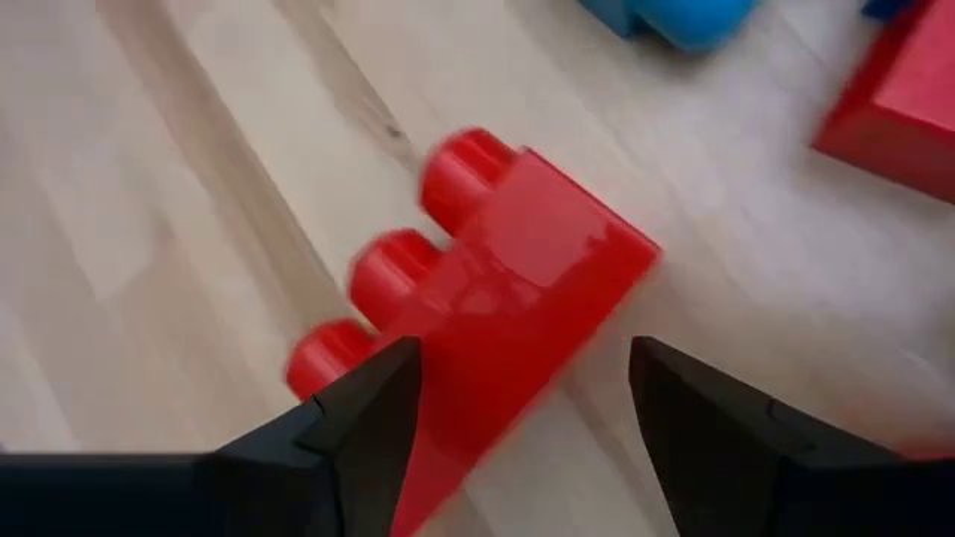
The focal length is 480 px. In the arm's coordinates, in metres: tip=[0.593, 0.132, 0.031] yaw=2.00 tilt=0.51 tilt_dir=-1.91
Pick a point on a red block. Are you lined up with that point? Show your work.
Red block: at (508, 284)
Where the gripper would land: (525, 352)
Gap right in the image ≈ -0.003 m
Gap up in the image ≈ 0.016 m
Image right, in the arm's axes = (cos(yaw), sin(yaw)) = (cos(2.00), sin(2.00)) = (-0.416, 0.909)
Image up, in the arm's axes = (-sin(yaw), cos(yaw)) = (-0.909, -0.416)
Move = gap right * image right + gap up * image up = -0.003 * (-0.416, 0.909) + 0.016 * (-0.909, -0.416) = (-0.013, -0.009) m
Goal = tip + move = (0.593, 0.132) + (-0.013, -0.009) = (0.580, 0.123) m
Distance to move = sqrt((-0.013)^2 + (-0.009)^2) = 0.016 m
Lined up (within 0.02 m)? 0.016 < 0.02, so yes
